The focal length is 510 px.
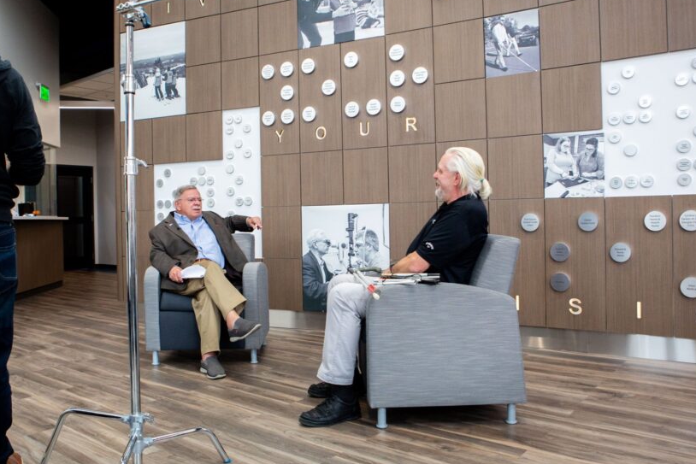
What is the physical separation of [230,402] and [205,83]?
3327 mm

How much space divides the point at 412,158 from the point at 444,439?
247 centimetres

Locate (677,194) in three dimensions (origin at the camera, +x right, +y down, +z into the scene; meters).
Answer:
(2.15, -0.25, 3.46)

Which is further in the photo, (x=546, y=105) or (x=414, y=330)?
(x=546, y=105)

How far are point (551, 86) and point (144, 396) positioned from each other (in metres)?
3.36

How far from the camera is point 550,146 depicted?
378 cm

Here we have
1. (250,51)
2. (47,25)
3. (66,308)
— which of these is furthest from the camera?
(47,25)

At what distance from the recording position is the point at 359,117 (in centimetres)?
433

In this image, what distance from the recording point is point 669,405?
103 inches

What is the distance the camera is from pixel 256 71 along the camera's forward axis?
4690 millimetres

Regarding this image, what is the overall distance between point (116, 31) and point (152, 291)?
346cm

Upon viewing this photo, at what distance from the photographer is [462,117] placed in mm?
4022

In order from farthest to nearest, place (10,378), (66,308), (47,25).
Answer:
(47,25) → (66,308) → (10,378)

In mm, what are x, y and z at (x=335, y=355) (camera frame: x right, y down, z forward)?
(-59, 564, 2352)

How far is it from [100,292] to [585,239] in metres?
6.32

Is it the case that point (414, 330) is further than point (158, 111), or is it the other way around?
point (158, 111)

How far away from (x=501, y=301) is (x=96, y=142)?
38.1ft

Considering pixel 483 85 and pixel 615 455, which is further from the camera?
pixel 483 85

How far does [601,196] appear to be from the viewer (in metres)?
3.67

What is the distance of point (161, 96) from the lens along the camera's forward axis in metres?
5.09

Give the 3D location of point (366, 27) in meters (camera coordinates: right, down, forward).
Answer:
(0.15, -1.72, 4.32)

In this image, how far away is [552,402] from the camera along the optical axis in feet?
8.73

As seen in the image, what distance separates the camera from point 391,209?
4.24 meters
